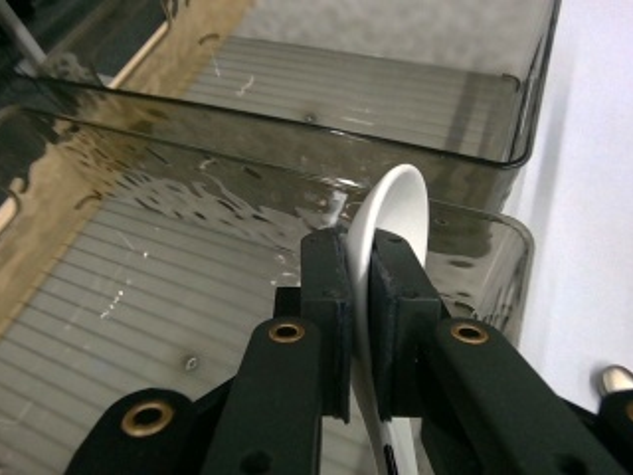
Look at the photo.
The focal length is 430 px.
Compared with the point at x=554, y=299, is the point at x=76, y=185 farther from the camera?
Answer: yes
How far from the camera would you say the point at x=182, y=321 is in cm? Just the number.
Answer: 22.7
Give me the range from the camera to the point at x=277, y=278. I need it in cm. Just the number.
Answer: 23.3
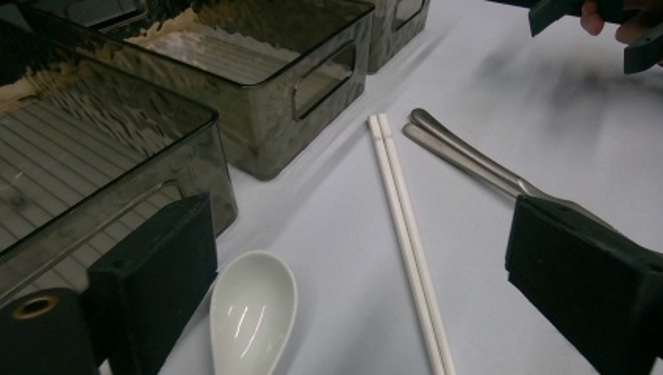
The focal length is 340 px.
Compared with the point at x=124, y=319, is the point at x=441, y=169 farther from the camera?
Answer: yes
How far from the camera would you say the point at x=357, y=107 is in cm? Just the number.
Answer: 30.9
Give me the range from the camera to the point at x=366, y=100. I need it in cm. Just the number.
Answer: 31.5
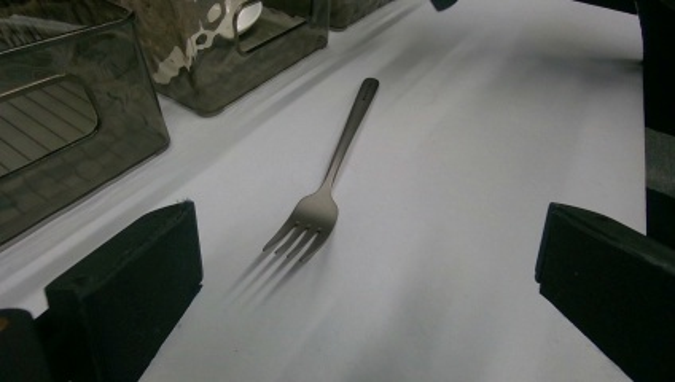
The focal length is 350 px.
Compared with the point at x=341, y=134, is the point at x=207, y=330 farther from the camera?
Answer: no
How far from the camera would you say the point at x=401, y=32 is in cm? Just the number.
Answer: 35.2
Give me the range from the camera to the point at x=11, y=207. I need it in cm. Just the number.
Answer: 15.4
